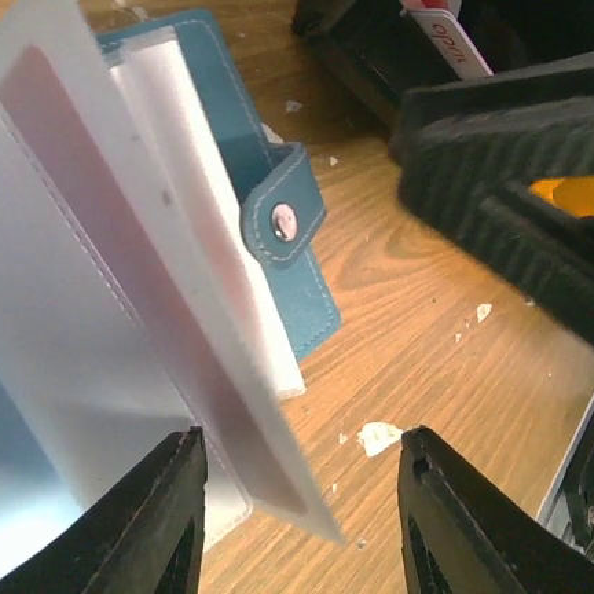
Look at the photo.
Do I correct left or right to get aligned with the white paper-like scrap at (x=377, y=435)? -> Right
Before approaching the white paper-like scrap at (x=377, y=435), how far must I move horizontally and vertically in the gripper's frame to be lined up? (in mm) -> 31 millimeters to the right, then 80 millimeters down
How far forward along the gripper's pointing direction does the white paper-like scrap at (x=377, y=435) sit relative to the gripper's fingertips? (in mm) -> 94 millimeters
